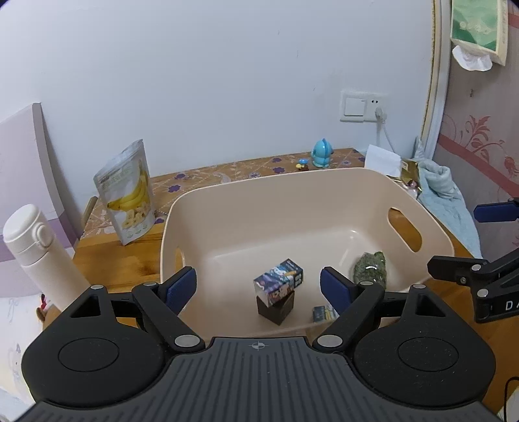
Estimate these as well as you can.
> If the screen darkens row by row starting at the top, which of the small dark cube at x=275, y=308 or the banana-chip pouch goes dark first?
the banana-chip pouch
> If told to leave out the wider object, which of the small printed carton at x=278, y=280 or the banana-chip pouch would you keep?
the small printed carton
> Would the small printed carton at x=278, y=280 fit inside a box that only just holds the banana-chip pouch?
yes
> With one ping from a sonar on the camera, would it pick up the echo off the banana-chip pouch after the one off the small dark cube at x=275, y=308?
yes
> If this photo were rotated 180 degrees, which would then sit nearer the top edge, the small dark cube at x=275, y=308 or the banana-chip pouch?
the small dark cube
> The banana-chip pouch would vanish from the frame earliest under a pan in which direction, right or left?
right
